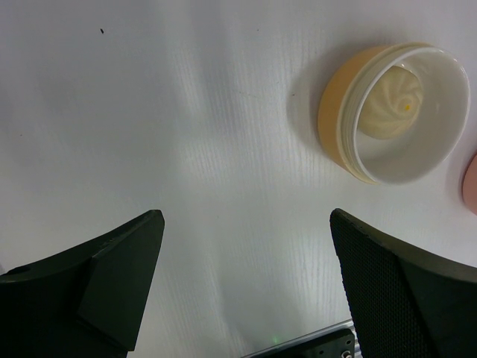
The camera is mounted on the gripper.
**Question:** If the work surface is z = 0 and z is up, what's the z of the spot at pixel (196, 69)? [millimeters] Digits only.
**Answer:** 0

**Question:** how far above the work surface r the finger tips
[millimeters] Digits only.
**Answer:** 111

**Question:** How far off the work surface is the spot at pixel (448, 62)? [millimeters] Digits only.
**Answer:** 53

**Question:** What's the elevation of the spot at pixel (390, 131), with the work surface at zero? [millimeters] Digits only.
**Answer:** 45

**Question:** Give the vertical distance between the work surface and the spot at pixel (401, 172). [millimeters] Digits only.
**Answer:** 42

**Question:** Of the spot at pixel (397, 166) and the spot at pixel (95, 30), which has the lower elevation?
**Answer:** spot at pixel (95, 30)

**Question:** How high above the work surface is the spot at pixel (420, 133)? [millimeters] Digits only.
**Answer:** 27

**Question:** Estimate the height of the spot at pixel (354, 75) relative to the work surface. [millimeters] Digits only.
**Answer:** 37

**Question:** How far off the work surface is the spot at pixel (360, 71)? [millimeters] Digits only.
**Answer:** 40

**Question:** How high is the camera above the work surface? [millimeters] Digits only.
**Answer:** 237

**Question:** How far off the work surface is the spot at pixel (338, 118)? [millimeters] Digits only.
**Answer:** 39

